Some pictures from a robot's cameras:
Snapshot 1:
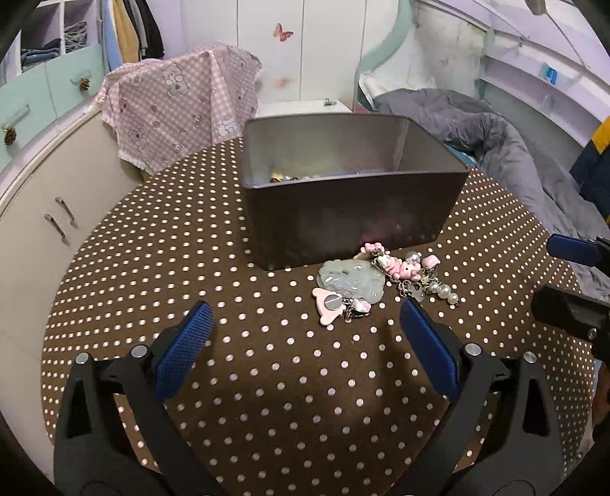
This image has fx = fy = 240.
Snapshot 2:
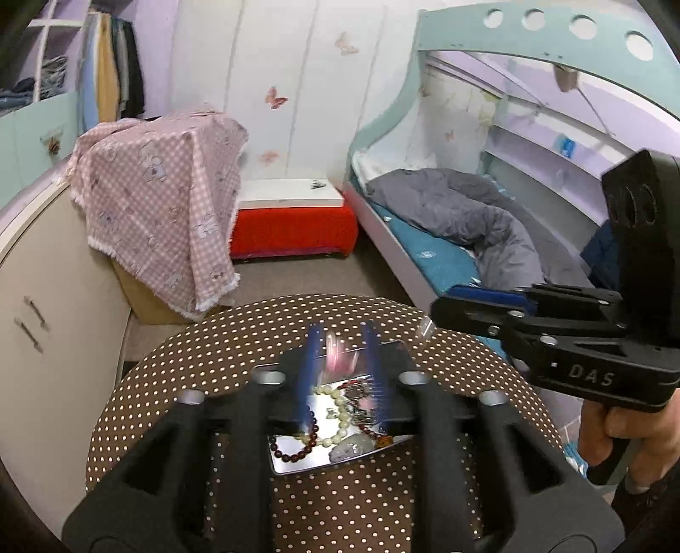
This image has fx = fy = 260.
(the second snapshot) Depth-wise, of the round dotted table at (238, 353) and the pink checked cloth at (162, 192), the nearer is the round dotted table.
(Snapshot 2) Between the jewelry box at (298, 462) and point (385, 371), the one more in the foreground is point (385, 371).
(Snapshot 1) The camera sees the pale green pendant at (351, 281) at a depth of 14.2 cm.
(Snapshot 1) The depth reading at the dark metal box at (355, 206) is 12.6 cm.
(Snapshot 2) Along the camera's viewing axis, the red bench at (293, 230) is 136.0 cm out.
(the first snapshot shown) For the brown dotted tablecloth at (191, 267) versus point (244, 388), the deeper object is the brown dotted tablecloth at (191, 267).
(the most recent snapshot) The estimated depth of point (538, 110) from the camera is 123.1 cm.
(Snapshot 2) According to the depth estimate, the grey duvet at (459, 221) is 109.3 cm from the camera.
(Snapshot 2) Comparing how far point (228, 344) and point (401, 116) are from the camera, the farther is point (401, 116).
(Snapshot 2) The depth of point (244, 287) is 127.8 cm.
